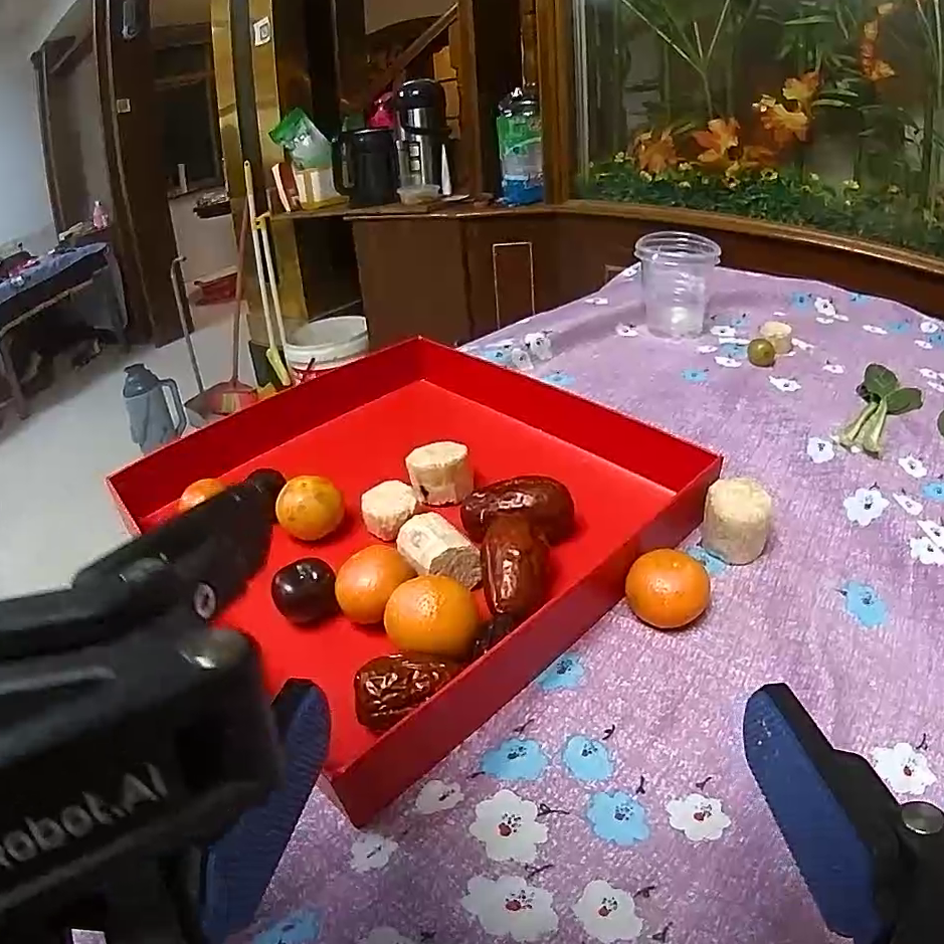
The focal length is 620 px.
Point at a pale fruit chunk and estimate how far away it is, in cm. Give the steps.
Location: (736, 522)
Edge pixels: (731, 563), (742, 478)
Size in the image = sqrt((742 - 731)^2 + (563 - 478)^2) = 86 px
True size: about 4.1 cm
Depth = focal length * true size / size in the image = 620 * 4.1 / 86 = 29.6 cm
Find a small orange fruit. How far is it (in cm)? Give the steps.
Location: (670, 586)
Edge pixels: (624, 589), (710, 589)
Size in the image = 710 - 624 = 86 px
True size: about 3.5 cm
Depth = focal length * true size / size in the image = 620 * 3.5 / 86 = 25.2 cm
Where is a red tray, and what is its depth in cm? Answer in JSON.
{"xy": [635, 482], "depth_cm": 33.4}
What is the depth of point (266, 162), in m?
1.71
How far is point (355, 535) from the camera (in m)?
0.30
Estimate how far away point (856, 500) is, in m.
0.32
